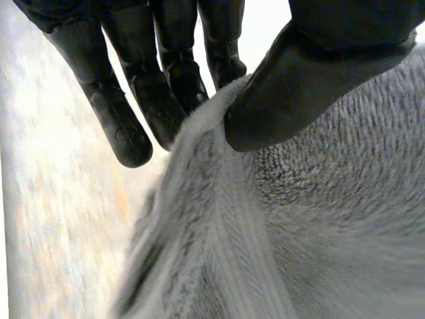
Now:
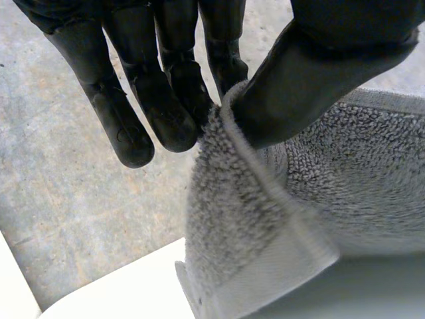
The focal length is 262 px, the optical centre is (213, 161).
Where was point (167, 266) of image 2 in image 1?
out of view
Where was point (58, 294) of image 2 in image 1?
out of view
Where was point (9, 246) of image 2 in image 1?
out of view
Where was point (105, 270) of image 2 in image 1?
out of view
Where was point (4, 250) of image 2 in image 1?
out of view
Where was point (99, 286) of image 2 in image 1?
out of view
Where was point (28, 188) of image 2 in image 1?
out of view
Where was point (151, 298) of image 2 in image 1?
out of view
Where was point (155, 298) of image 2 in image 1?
out of view
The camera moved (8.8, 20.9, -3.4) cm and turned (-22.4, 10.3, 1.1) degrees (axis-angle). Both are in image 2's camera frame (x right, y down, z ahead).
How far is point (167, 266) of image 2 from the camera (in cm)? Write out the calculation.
Same point in image 1: out of view, so can't triangulate
Depth: about 47.1 cm
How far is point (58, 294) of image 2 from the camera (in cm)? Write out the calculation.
Same point in image 1: out of view, so can't triangulate
Depth: about 52.8 cm
